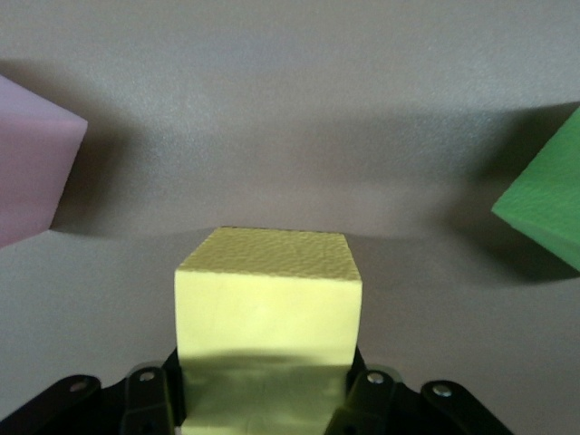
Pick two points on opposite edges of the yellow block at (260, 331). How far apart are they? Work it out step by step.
True size ≈ 6.0 cm
Endpoints: (177, 331), (357, 331)
Apparent size = 357 − 177 = 180 px
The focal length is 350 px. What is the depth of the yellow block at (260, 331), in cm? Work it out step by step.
Distance = focal length × true size ÷ apparent size = 350 × 6.0 ÷ 180 = 11.7 cm
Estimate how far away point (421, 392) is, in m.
0.106
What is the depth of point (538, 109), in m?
0.150
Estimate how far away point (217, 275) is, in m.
0.111
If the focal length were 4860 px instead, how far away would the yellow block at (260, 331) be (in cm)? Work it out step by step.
Distance = focal length × true size ÷ apparent size = 4860 × 6.0 ÷ 180 = 162.0 cm
